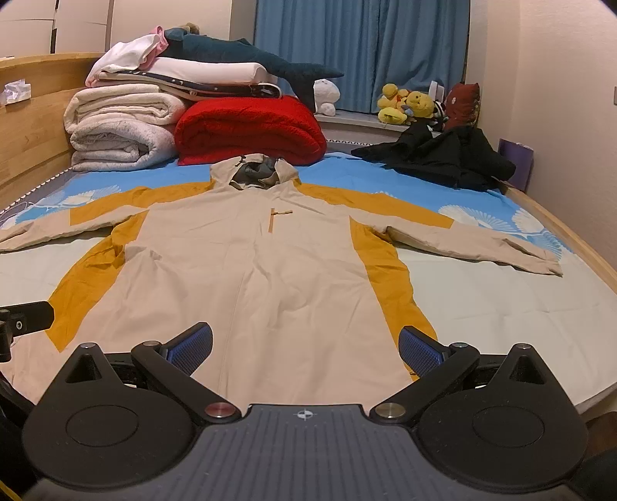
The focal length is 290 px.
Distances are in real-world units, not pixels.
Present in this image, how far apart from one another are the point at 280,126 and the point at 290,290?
2.409 feet

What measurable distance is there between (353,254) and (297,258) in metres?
0.108

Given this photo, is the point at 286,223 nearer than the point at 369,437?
No

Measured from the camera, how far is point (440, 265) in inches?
20.81

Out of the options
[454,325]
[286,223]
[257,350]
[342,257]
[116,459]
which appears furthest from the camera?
[286,223]

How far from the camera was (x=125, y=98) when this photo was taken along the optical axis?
87.9cm

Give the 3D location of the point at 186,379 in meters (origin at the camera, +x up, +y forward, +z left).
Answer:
(-0.032, 0.068, 0.032)

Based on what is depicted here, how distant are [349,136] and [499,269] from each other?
3.828 ft

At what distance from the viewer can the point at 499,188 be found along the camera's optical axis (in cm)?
101.0

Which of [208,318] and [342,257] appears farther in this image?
[342,257]

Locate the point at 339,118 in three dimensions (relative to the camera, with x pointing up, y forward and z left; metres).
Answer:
(0.749, 1.410, -0.174)

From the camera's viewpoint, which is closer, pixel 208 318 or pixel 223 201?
pixel 208 318

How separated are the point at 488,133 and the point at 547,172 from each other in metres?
0.453

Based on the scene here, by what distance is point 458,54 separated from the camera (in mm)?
1611

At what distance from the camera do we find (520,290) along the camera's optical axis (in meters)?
0.472

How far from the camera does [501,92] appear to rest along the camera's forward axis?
119.9 cm

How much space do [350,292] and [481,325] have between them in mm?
224

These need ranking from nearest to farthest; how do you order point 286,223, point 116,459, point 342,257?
point 116,459
point 342,257
point 286,223

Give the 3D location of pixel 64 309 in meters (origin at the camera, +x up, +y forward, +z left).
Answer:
(-0.084, 0.346, 0.403)

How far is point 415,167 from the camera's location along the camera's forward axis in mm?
1045

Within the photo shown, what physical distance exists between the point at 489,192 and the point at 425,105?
2.473 ft

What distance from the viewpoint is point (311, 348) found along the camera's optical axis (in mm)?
351

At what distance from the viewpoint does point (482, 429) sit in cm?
4.4
